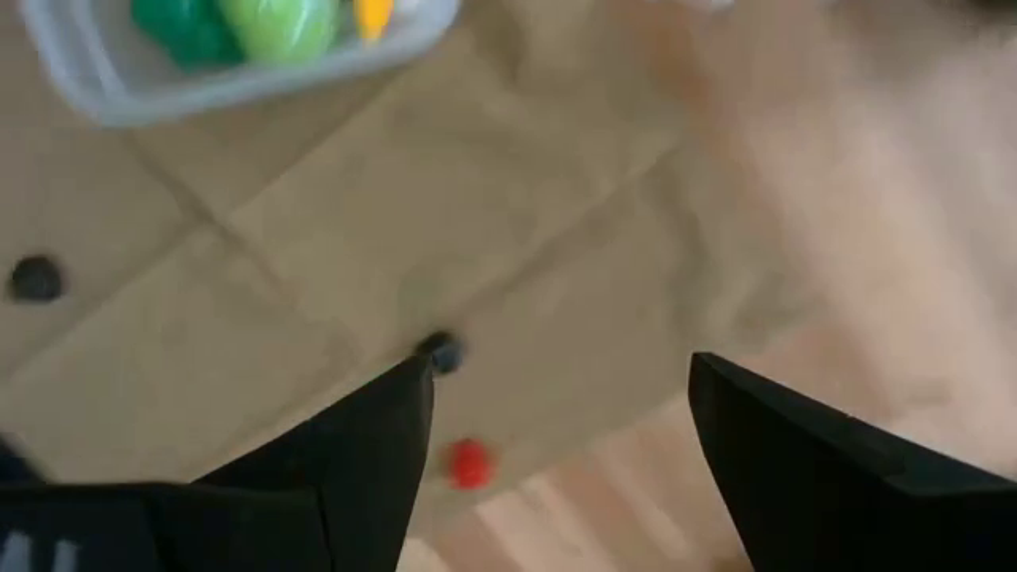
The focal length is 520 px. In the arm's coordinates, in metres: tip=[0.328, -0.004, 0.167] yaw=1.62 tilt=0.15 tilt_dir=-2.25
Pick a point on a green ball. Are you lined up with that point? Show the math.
Green ball: pixel (283, 29)
Where the gripper would land: (574, 237)
Error right in the image ≈ -0.120 m
Error up in the image ≈ 0.094 m
Image right, in the arm's axes = (cos(yaw), sin(yaw)) = (cos(1.62), sin(1.62)) = (-0.049, 0.999)
Image up, in the arm's axes = (-sin(yaw), cos(yaw)) = (-0.999, -0.049)
Move = error right × image right + error up × image up = -0.120 × (-0.049, 0.999) + 0.094 × (-0.999, -0.049) = (-0.088, -0.124) m
New position = tip + move = (0.328, -0.004) + (-0.088, -0.124) = (0.240, -0.128) m
Distance to move = √((-0.088)² + (-0.124)²) = 0.152 m
Lined up (within 0.02 m)? 0.152 ≥ 0.02, so no
